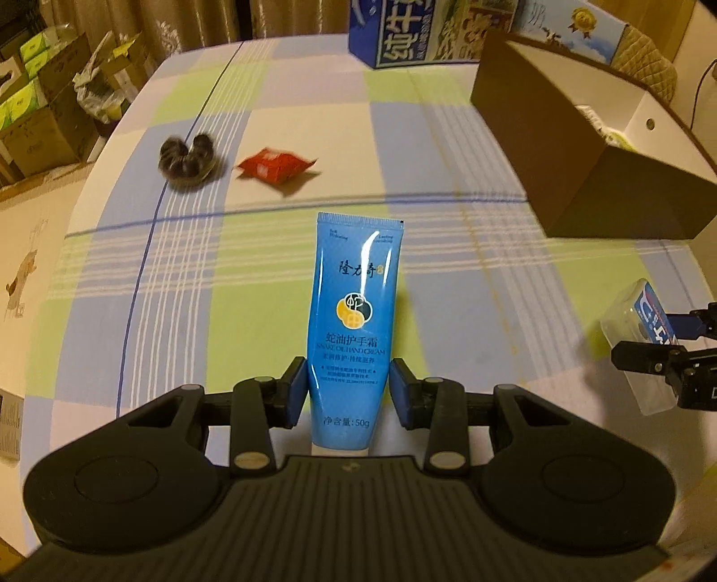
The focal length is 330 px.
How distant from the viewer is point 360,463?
60 mm

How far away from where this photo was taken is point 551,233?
27.4cm

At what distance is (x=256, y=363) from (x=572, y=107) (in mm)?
316

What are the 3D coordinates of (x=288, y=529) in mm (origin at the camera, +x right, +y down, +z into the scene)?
(-10, 39, 43)

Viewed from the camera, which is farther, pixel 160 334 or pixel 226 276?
pixel 226 276

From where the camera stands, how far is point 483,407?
0.311 ft

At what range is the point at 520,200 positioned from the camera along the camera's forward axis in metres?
0.301

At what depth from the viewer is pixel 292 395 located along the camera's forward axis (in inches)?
4.47

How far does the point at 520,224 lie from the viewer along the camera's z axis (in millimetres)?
284

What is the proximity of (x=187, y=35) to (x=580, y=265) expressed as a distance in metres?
1.666

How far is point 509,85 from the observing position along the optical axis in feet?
0.946

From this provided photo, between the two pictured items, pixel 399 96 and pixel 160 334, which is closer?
pixel 160 334

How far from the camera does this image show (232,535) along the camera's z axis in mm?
39

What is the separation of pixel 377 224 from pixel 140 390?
195 millimetres

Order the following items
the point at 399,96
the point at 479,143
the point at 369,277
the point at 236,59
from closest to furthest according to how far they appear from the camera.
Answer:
the point at 369,277, the point at 479,143, the point at 399,96, the point at 236,59

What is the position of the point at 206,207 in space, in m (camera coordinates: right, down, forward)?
(-0.130, -0.069, 0.279)

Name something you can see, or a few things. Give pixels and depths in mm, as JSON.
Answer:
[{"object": "desk", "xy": [448, 134], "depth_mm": 346}, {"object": "red snack packet", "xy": [276, 168], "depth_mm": 271}, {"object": "dark hair scrunchie", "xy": [188, 157], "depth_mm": 267}, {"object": "blue hand-cream tube", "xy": [354, 323], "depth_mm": 155}]

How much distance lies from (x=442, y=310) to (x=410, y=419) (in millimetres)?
146
